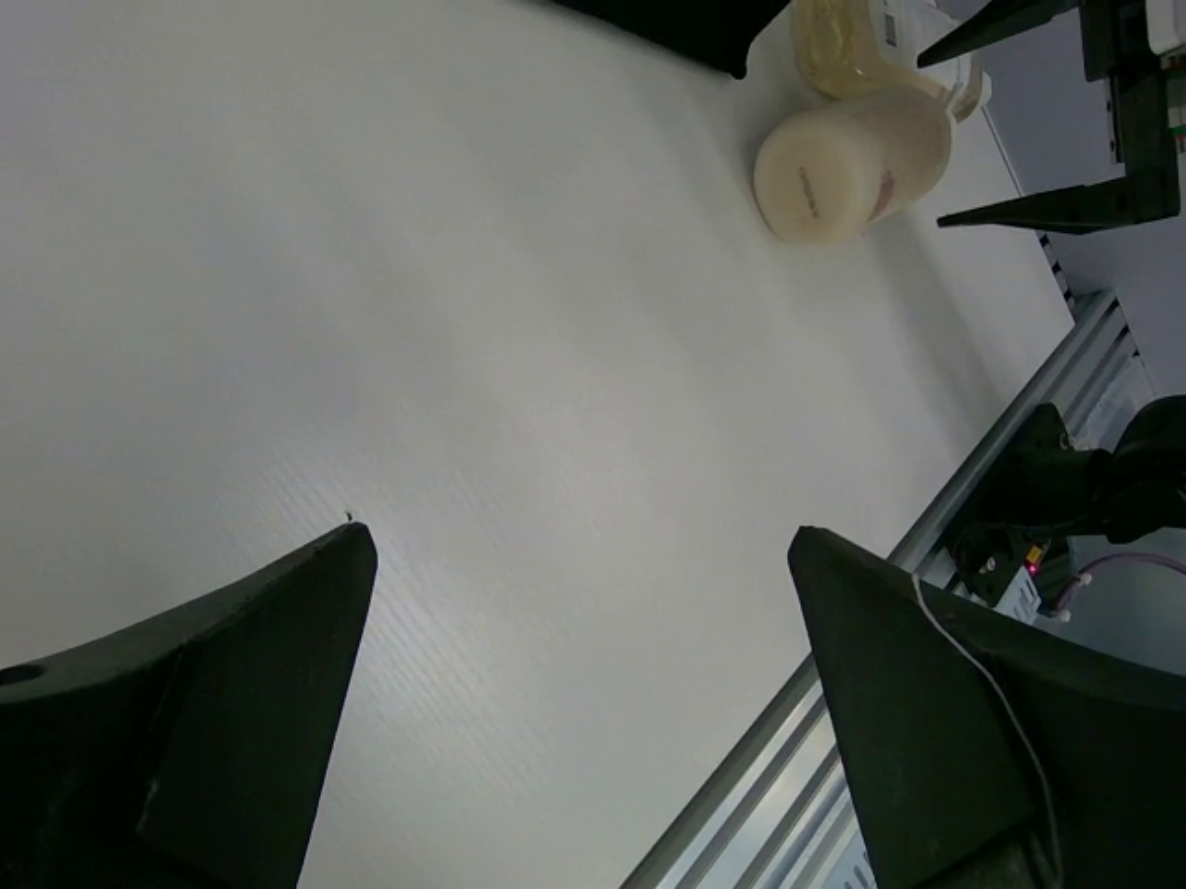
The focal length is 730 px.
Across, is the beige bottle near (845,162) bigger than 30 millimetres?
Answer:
Yes
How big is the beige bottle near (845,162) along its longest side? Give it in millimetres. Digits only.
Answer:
131
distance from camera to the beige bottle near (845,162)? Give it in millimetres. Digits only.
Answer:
402
